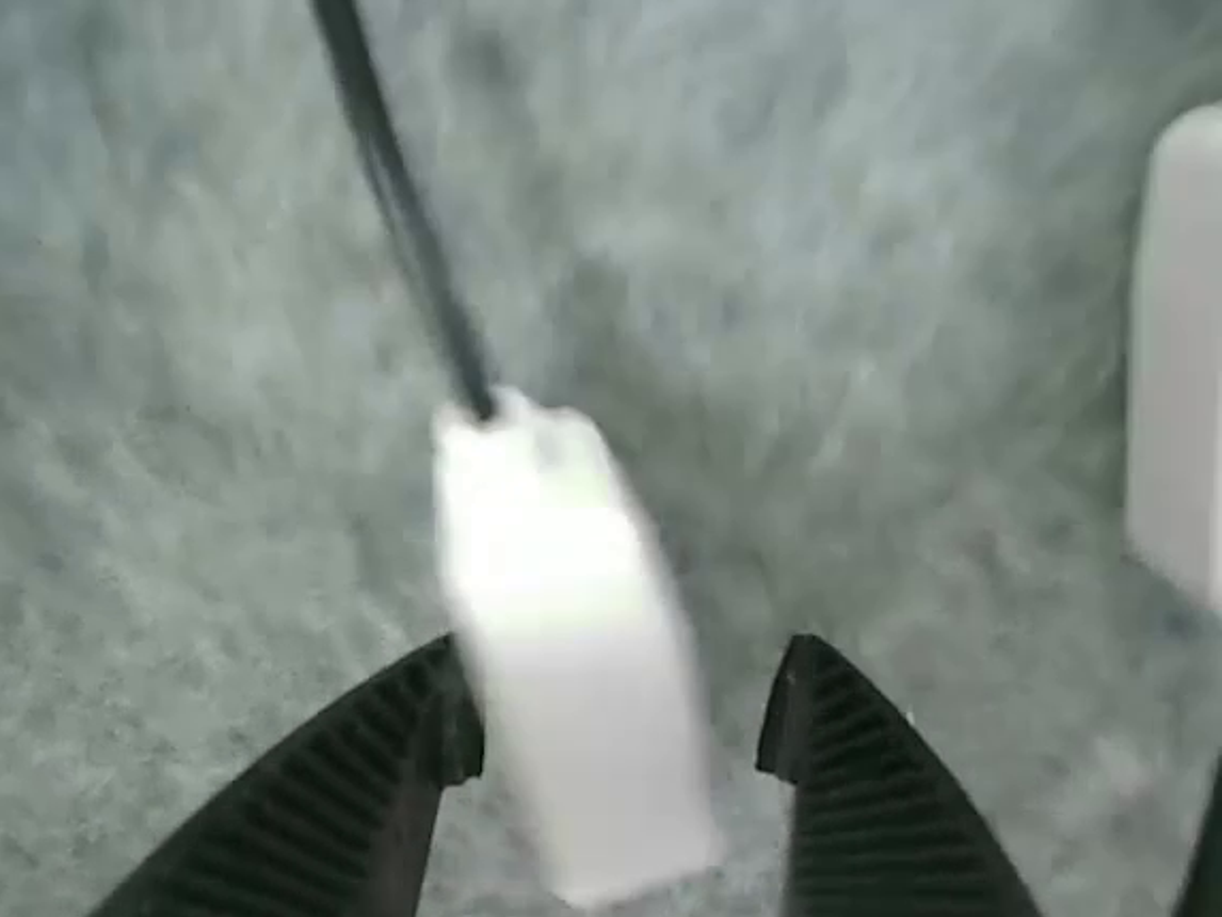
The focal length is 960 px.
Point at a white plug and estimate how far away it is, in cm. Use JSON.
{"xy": [1176, 284], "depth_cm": 9.9}
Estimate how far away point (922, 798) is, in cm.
9.6
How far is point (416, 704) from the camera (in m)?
0.110
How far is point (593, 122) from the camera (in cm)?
10.2
